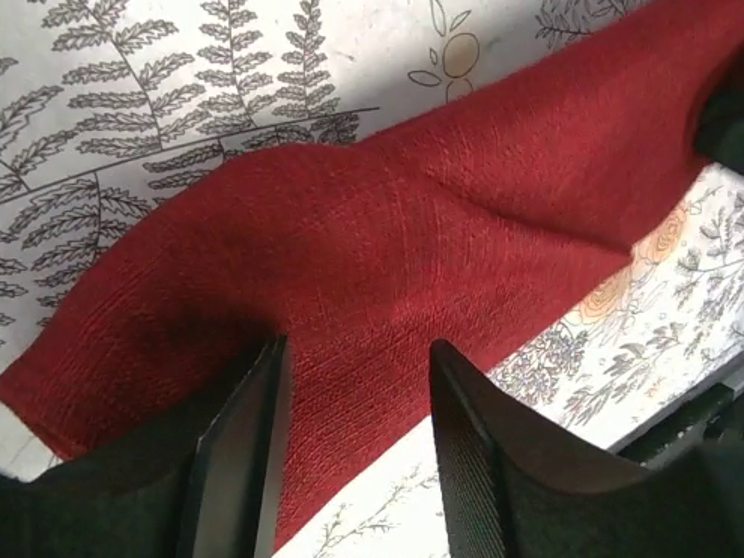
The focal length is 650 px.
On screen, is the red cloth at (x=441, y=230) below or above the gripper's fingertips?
above
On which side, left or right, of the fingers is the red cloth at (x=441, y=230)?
right
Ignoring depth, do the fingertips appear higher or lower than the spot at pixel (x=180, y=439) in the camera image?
higher
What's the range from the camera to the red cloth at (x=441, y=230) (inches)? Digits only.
6.0
